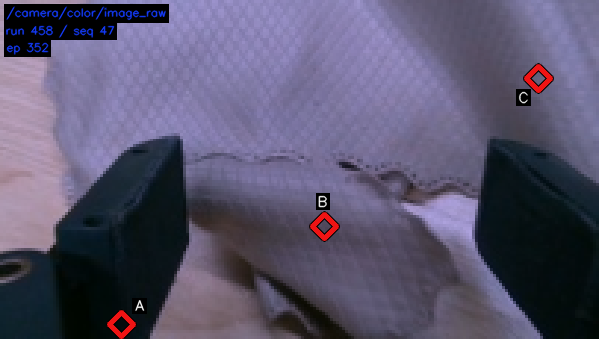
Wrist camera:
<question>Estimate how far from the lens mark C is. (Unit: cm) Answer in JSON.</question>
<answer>{"estimate_cm": 10.7}</answer>
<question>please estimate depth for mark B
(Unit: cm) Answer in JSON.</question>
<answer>{"estimate_cm": 8.4}</answer>
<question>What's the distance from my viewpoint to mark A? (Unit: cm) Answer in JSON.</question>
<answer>{"estimate_cm": 6.7}</answer>
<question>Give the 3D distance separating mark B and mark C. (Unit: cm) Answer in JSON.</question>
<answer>{"estimate_cm": 6.1}</answer>
